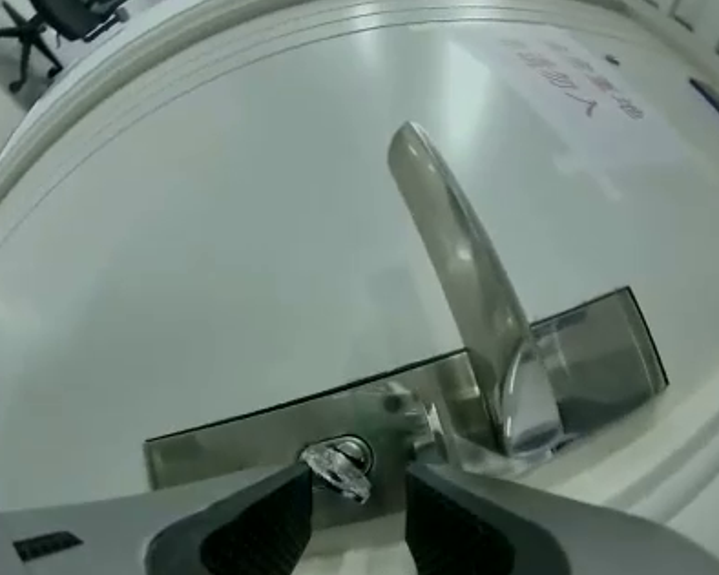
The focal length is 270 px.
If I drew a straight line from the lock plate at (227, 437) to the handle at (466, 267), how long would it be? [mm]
148 millimeters
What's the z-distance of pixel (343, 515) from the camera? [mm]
106 millimeters
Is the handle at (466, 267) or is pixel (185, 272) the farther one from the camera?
pixel (185, 272)
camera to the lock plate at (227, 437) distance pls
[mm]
130 millimeters
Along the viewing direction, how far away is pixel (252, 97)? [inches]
10.7 inches
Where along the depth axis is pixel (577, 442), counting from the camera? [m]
0.109 meters
